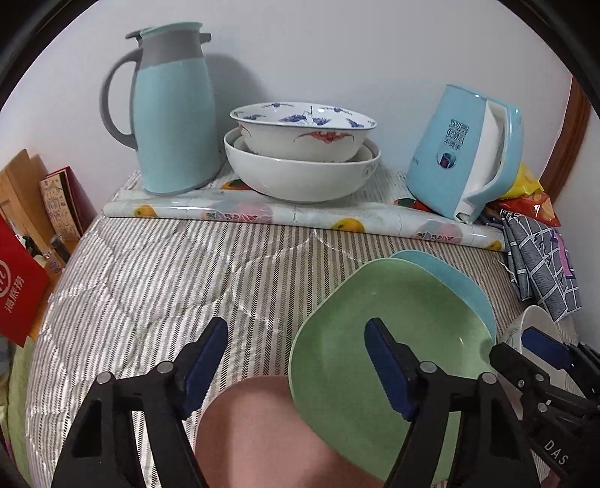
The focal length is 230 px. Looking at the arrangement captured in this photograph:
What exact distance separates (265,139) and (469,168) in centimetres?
26.1

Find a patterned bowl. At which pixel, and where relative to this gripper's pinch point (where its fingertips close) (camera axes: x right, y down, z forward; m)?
(304,127), offset (0.007, -0.154, 0.050)

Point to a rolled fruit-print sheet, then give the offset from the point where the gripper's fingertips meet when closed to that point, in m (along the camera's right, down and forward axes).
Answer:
(284, 214), offset (-0.012, -0.085, 0.111)

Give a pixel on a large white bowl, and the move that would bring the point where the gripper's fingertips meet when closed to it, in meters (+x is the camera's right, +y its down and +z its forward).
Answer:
(300, 179), offset (0.004, -0.112, 0.078)

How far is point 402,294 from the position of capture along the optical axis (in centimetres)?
16.0

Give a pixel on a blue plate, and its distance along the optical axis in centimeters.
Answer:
(450, 273), 19.8 centimeters

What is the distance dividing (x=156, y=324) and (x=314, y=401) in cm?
15.0

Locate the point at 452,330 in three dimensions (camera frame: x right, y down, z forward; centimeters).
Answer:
(12.3, 5.5, 14.5)

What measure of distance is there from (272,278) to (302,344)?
10.1 centimetres

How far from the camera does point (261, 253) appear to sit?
23.0 centimetres

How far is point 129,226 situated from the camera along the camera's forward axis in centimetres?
23.9

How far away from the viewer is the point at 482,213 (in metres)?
0.310

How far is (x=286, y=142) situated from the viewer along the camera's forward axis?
201mm

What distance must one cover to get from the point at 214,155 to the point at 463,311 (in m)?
0.344

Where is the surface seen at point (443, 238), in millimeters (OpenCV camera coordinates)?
(188, -29, 251)

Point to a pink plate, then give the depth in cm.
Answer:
(259, 431), 12.6 cm

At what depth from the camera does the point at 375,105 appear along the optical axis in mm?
303

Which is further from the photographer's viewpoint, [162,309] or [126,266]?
[126,266]

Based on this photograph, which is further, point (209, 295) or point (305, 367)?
point (209, 295)

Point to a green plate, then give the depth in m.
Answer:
(405, 311), 0.157 m

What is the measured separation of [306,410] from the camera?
95mm

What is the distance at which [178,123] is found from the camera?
214 mm
